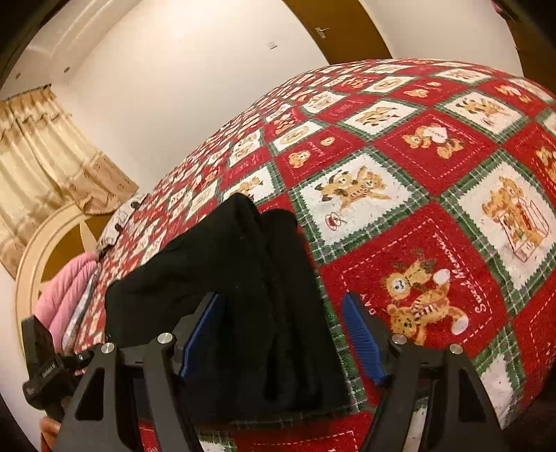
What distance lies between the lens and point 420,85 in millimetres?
201

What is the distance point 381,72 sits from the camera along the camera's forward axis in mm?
323

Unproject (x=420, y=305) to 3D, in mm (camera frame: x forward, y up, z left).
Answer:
(93, -35, -75)

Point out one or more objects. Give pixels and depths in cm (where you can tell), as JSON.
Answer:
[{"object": "pants", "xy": [257, 296], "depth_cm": 12.6}, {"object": "bedspread", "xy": [434, 208], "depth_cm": 11.2}, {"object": "pink quilt", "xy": [66, 292]}]

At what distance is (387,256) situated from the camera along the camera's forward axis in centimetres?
11.8

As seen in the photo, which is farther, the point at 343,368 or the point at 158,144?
the point at 158,144

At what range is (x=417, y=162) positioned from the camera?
0.139m

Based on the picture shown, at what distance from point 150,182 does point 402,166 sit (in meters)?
2.547

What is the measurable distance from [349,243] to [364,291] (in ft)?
0.119

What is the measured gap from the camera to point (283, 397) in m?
0.090

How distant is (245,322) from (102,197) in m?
1.960

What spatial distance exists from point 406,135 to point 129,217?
155.1 centimetres

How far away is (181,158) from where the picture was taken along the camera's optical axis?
6.727ft

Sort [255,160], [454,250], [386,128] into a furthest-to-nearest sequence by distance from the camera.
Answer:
[255,160] > [386,128] > [454,250]

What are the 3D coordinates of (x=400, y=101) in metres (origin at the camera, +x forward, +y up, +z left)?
(0.204, 0.180, -0.157)

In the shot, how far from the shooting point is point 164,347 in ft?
0.213

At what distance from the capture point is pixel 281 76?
180.8 centimetres

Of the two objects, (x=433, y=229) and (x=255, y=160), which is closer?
(x=433, y=229)
